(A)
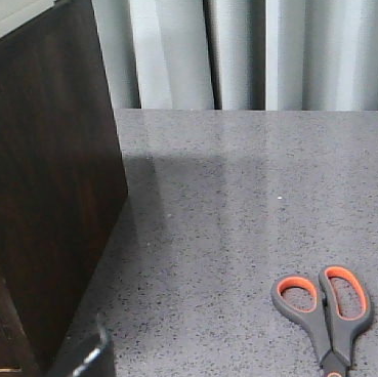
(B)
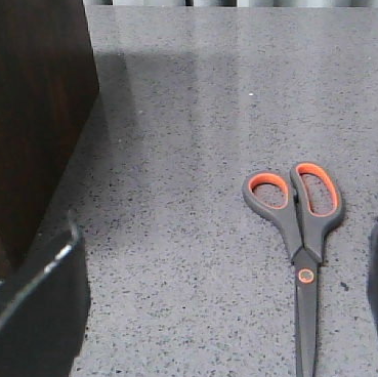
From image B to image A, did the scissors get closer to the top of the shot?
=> no
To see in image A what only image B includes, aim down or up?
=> down
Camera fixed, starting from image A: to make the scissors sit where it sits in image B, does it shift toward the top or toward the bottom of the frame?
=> toward the top
